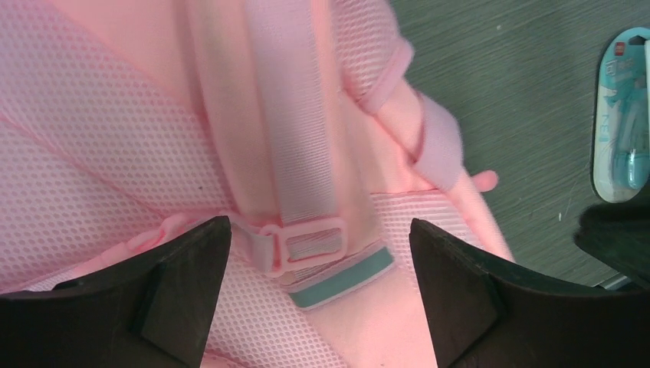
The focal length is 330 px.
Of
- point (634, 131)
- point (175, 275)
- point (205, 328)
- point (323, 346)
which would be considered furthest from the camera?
point (634, 131)

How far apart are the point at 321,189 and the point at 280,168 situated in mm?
22

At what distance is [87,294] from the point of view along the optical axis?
6.3cm

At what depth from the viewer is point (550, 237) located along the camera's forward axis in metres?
0.333

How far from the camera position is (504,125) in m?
0.302

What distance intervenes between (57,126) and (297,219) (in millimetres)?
105

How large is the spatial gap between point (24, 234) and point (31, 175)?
0.084 feet

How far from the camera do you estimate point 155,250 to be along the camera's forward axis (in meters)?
0.102

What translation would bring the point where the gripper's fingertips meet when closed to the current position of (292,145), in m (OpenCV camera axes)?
(-0.011, -0.036, -0.002)

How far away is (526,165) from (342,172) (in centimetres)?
24.2

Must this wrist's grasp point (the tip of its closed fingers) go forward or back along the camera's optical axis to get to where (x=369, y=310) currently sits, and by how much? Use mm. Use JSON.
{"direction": "forward", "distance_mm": 26}

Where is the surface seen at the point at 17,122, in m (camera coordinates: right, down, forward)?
(-0.122, -0.025, 0.130)

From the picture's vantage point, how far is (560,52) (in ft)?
0.990

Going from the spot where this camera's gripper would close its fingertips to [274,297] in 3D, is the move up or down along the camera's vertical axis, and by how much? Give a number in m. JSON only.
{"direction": "down", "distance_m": 0.039}

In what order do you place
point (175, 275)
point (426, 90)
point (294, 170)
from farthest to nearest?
1. point (426, 90)
2. point (294, 170)
3. point (175, 275)

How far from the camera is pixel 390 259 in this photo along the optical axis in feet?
0.576

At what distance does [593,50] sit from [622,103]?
0.063 metres

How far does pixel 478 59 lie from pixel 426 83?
0.176 feet

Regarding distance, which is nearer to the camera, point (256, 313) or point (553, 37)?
point (256, 313)

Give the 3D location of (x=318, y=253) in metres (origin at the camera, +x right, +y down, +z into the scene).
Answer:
(-0.003, 0.033, 0.161)

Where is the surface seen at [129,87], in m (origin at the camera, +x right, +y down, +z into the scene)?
(-0.080, -0.040, 0.135)

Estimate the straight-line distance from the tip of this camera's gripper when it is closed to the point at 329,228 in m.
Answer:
0.010

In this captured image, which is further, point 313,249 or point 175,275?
point 313,249

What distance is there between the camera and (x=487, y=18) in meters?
0.281

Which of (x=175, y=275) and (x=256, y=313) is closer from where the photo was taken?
(x=175, y=275)

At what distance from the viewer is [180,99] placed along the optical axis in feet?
0.464

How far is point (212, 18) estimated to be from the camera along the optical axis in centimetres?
12.8
